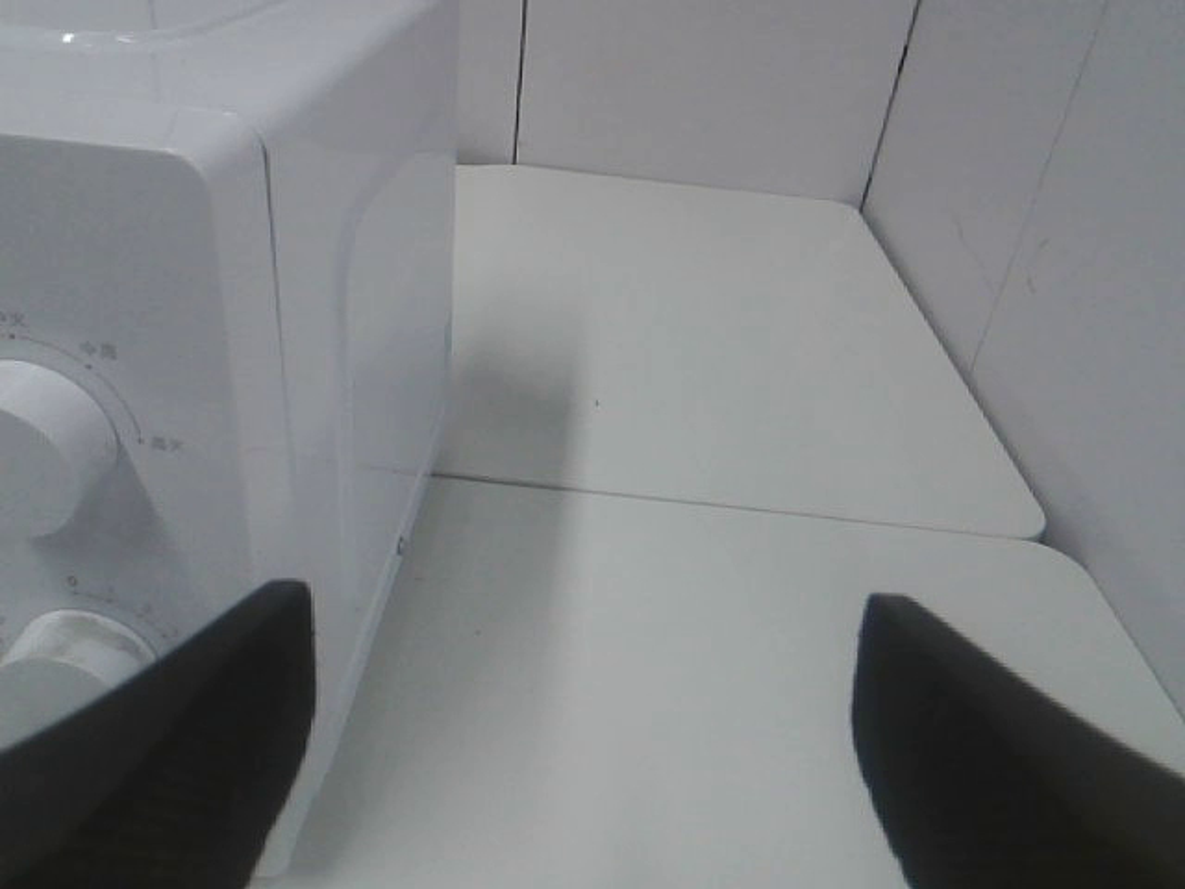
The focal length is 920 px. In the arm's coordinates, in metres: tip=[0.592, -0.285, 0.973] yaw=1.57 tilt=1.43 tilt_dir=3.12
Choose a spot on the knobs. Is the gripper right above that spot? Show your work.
Knobs: at (45, 445)
Going straight down, the gripper lands: below the image
Offset right in the image ≈ -0.110 m
Offset up in the image ≈ 0.081 m
Image right, in the arm's axes = (cos(yaw), sin(yaw)) = (cos(1.57), sin(1.57)) = (0.001, 1.000)
Image up, in the arm's axes = (-sin(yaw), cos(yaw)) = (-1.000, 0.001)
Move = offset right × image right + offset up × image up = -0.110 × (0.001, 1.000) + 0.081 × (-1.000, 0.001) = (-0.081, -0.110) m
Target = tip + move = (0.592, -0.285) + (-0.081, -0.110) = (0.511, -0.395) m
Distance to move = √((-0.081)² + (-0.110)²) = 0.137 m
Lined up (within 0.02 m)? 0.137 ≥ 0.02, so no
